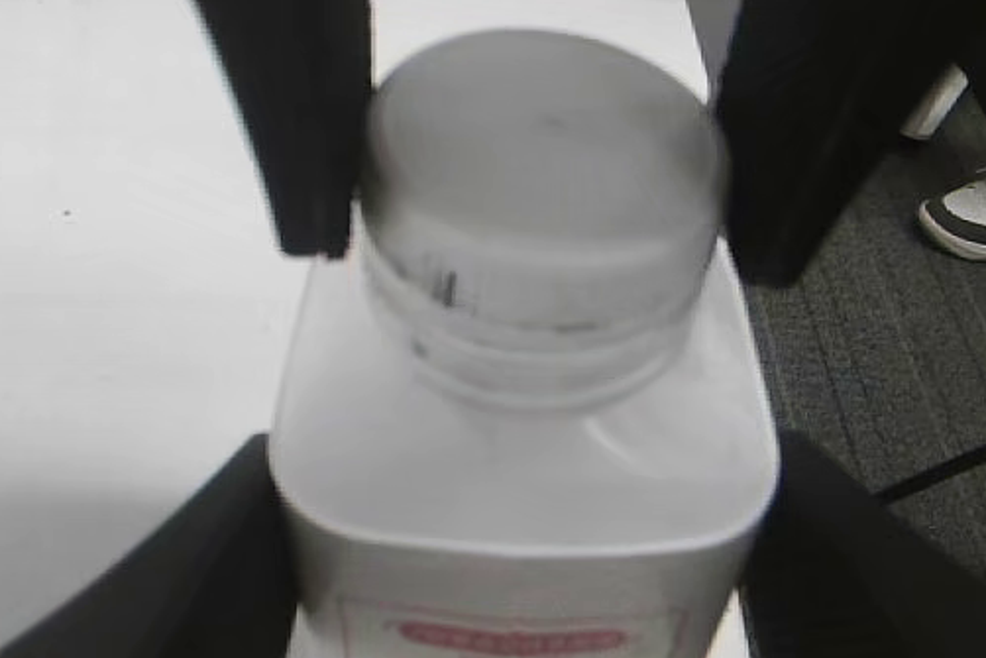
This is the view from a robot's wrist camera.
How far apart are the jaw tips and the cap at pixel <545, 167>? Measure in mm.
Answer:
48 millimeters
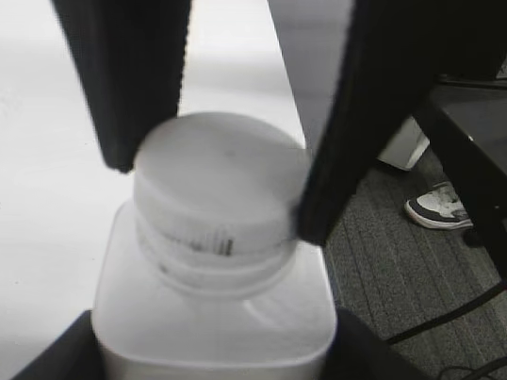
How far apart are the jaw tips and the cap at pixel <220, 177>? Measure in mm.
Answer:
49 millimeters
